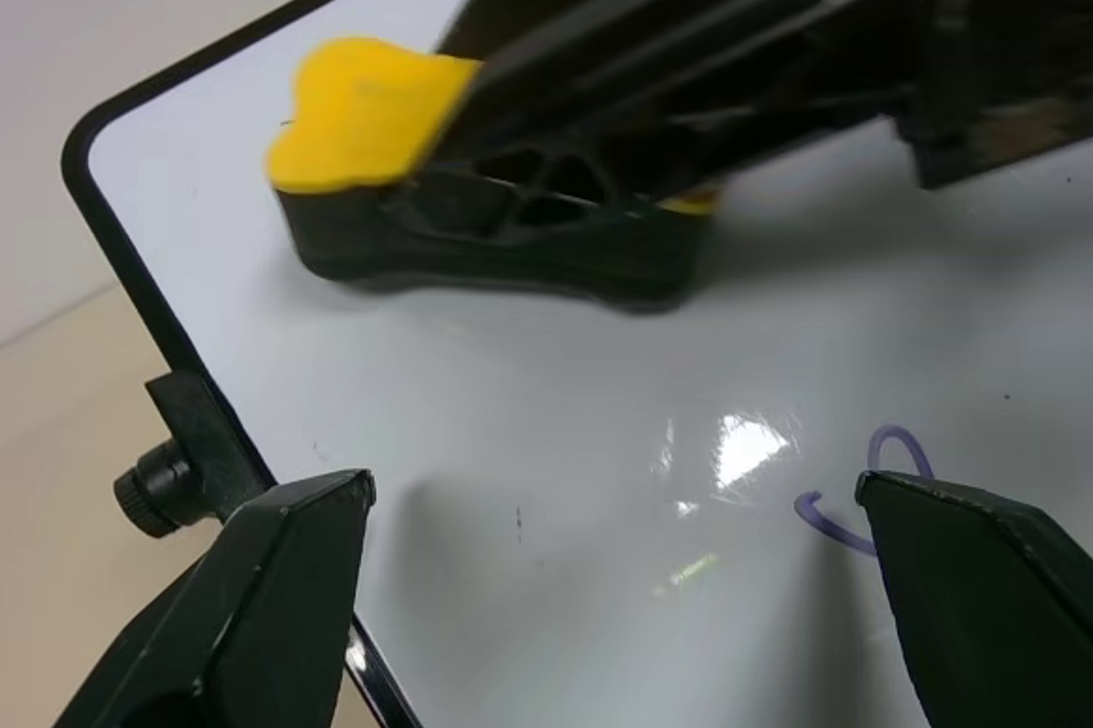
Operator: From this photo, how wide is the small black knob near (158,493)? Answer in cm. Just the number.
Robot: 1.3
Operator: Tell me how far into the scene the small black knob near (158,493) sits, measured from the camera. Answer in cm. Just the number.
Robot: 10.9
